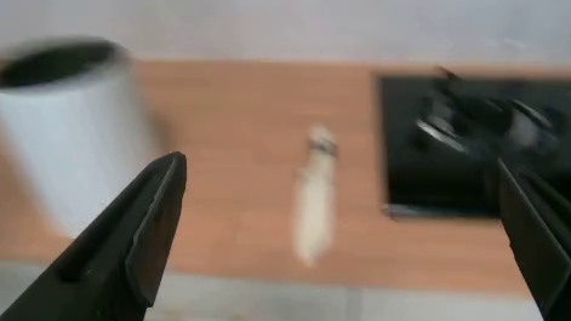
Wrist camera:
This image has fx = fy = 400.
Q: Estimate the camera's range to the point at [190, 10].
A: The point at [190, 10] sits about 87.8 centimeters away.
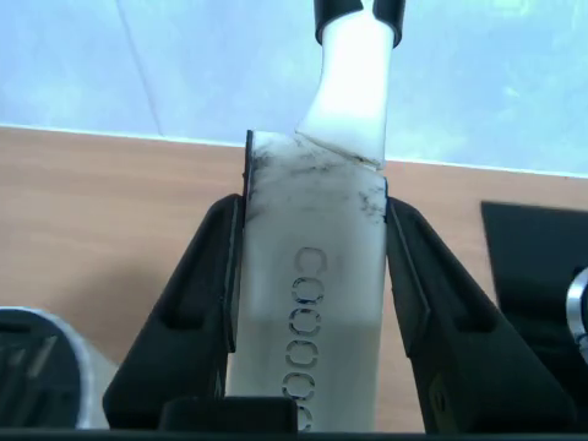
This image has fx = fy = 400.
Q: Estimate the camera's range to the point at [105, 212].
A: The point at [105, 212] sits about 60.9 centimeters away.
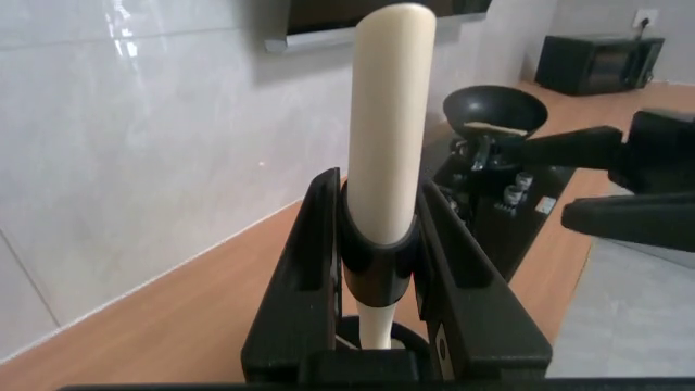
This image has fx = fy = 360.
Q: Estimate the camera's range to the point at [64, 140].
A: The point at [64, 140] sits about 46.2 centimeters away.
